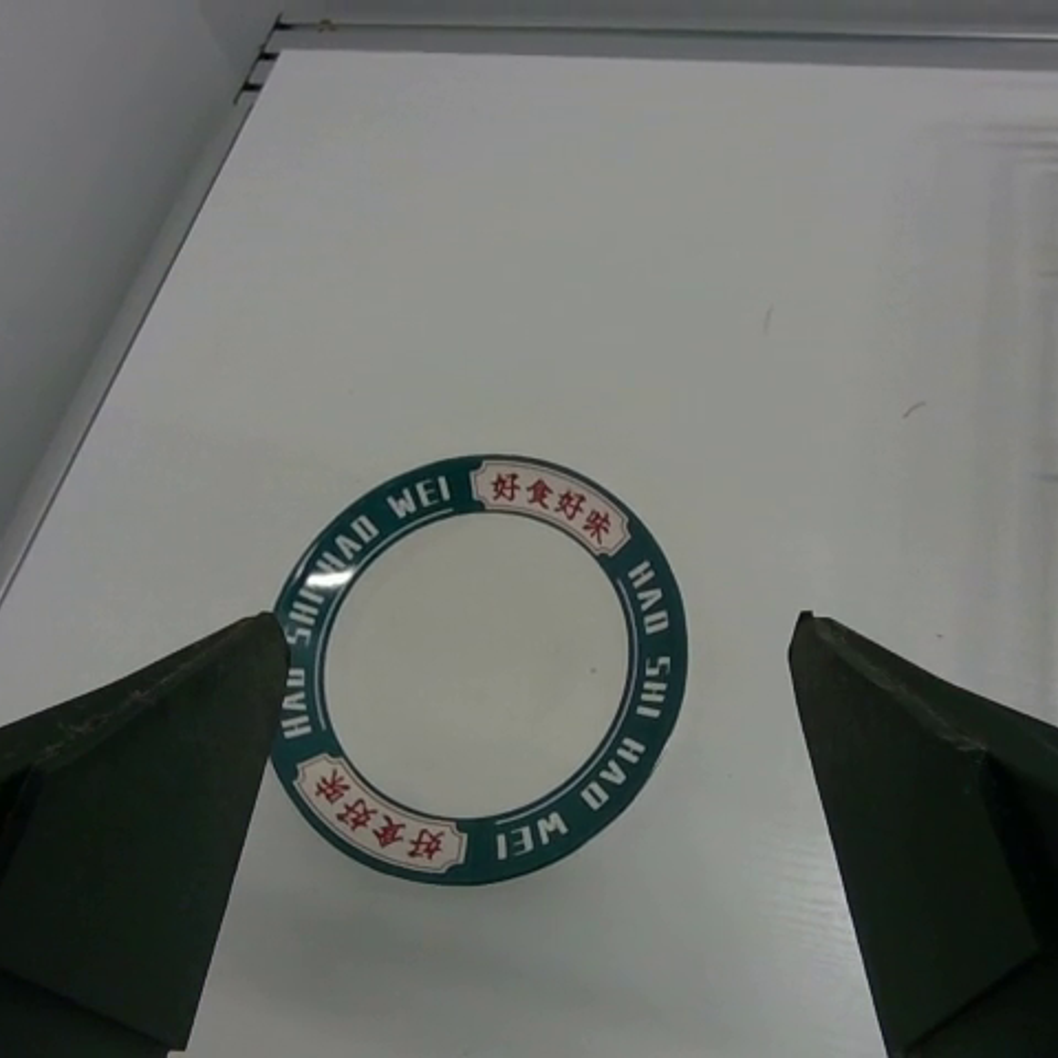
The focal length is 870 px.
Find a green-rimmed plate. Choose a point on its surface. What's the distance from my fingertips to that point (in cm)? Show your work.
Where the fingertips would meet: pixel (533, 637), depth ≈ 14.9 cm
Green-rimmed plate: pixel (481, 664), depth ≈ 35.9 cm
Forward = object depth - fingertip depth = 35.9 - 14.9 = 21.0 cm
Right of the fingertips ≈ -3.1 cm
Down from the fingertips ≈ 3.7 cm
Straight-line distance = √(forward² + right² + down²) = √(21.0² + (-3.1)² + 3.7²) = 21.5 cm
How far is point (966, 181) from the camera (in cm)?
43.5
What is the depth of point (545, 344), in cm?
42.9
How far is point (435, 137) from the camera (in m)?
0.509
